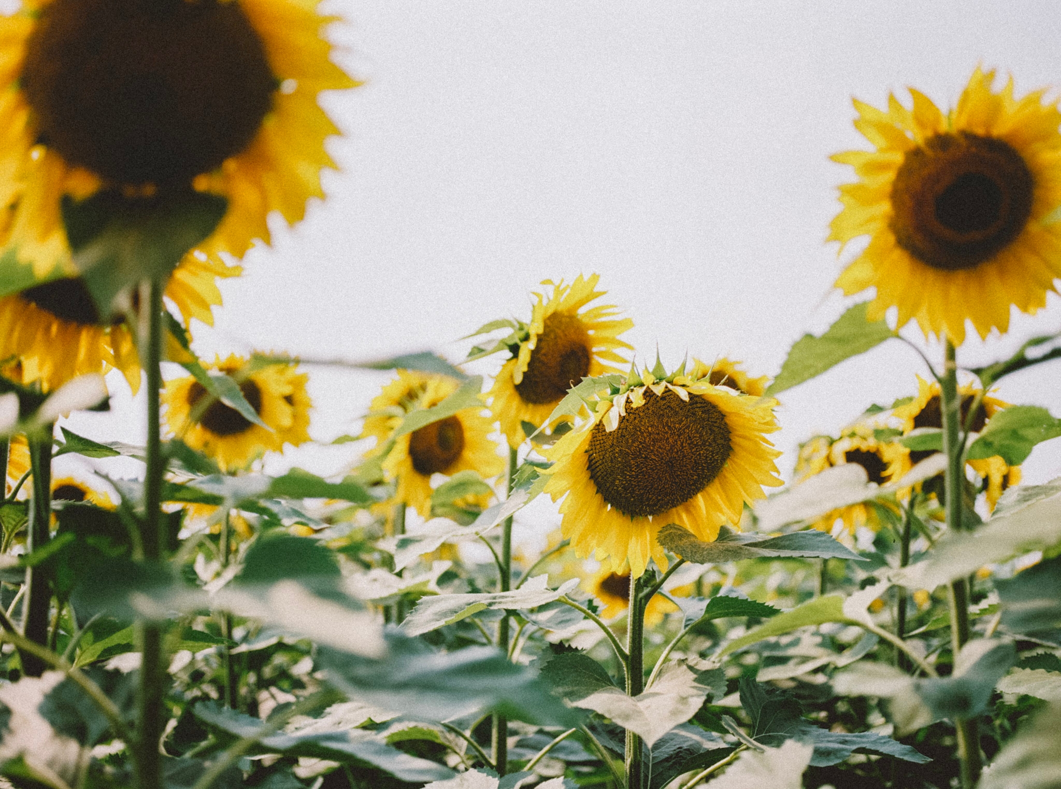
Query: 50 cm wide hole, the sunflower @ <659, 466> pass or not
Answer yes or no.
Result: Yes
Query: 6.2 cm wide hole, the brown seed disc @ <659, 453> pass or not
Answer yes or no.
Result: No
Query: What's the straight distance from the sunlit leaf @ <830, 347> over to the green sunflower leaf @ <751, 545>? A rough figure will do.
Result: Approx. 23 cm
